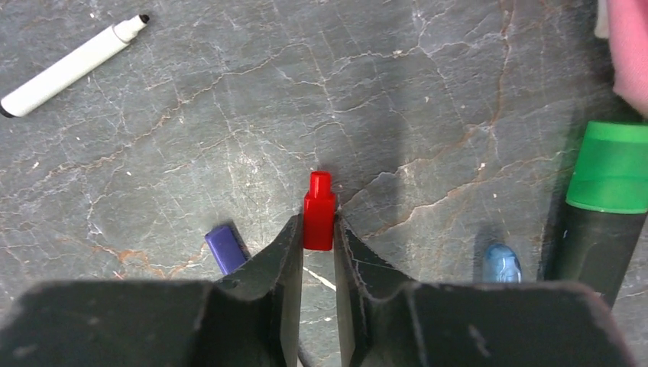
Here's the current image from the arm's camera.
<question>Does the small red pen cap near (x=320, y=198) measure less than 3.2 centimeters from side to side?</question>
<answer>yes</answer>
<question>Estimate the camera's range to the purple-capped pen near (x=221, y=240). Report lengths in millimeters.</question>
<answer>I'd say 154 millimeters.</answer>
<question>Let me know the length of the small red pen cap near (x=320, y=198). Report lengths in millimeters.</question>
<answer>around 34 millimeters</answer>
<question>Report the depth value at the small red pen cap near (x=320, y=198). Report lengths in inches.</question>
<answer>Roughly 6 inches from the viewpoint.</answer>
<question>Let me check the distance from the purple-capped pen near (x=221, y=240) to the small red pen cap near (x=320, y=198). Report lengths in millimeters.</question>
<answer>approx 53 millimeters</answer>
